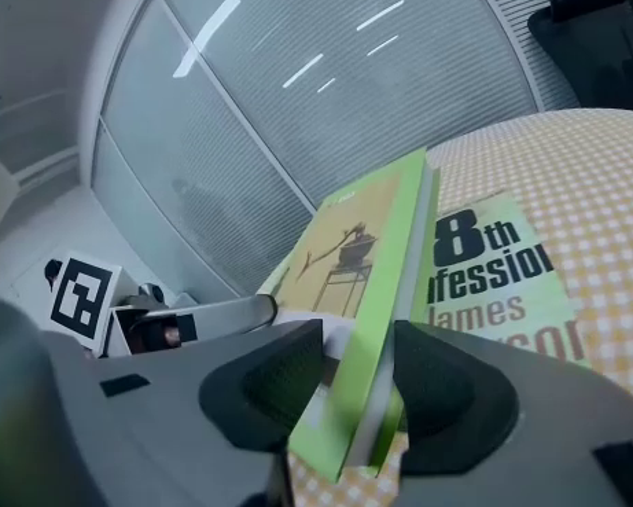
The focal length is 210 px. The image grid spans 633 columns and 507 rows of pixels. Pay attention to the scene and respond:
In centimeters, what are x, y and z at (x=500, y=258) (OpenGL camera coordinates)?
(15.7, -1.1, -13.8)

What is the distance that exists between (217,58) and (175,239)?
52.52 inches

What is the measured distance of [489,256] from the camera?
0.149 metres

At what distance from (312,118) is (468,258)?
0.811m

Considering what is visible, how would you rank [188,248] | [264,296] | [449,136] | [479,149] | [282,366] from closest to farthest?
[282,366] < [264,296] < [479,149] < [449,136] < [188,248]

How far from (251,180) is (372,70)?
747mm

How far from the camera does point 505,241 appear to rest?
14.3cm

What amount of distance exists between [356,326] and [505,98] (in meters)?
0.938

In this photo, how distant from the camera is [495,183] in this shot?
0.246 meters

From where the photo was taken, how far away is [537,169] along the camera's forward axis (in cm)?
18.6

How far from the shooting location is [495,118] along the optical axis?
0.490 meters

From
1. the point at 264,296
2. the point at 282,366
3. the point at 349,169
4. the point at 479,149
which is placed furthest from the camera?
the point at 349,169

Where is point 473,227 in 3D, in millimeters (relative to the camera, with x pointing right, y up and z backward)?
(169, 24, -185)

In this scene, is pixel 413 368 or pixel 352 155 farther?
pixel 352 155

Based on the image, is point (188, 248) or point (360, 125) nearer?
point (360, 125)

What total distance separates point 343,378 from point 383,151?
2.692 ft

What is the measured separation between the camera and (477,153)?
0.348 meters

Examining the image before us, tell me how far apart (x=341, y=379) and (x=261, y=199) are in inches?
41.97

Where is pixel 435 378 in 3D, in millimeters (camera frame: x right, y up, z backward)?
(41, -48, -64)

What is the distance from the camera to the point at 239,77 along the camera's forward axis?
70.8 cm

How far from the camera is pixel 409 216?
0.116 m

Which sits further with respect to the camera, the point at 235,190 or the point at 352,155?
the point at 235,190

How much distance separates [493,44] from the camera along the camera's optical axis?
1.073 ft
